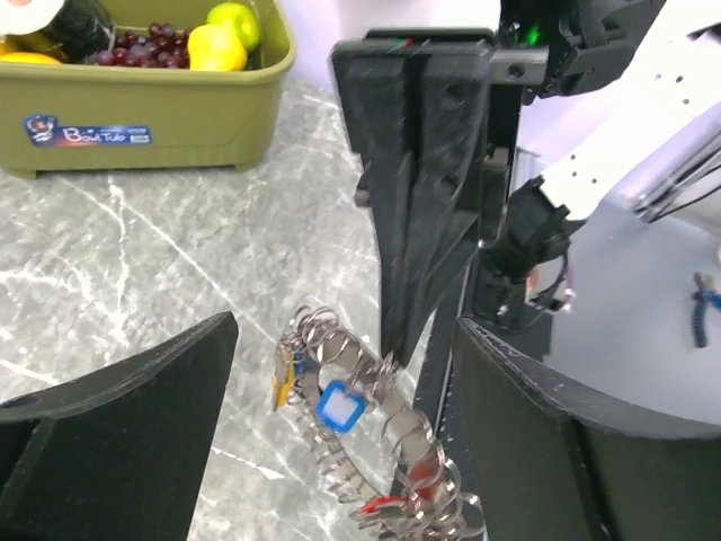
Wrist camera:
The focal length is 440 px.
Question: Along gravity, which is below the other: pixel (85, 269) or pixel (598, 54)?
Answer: pixel (85, 269)

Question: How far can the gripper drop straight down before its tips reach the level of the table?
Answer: 0.326 m

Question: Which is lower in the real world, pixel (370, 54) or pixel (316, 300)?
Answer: pixel (316, 300)

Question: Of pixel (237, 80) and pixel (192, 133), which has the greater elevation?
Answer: pixel (237, 80)

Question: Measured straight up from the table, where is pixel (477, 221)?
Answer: 0.316 m

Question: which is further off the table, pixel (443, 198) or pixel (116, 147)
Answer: pixel (443, 198)

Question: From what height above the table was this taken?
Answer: 0.458 m

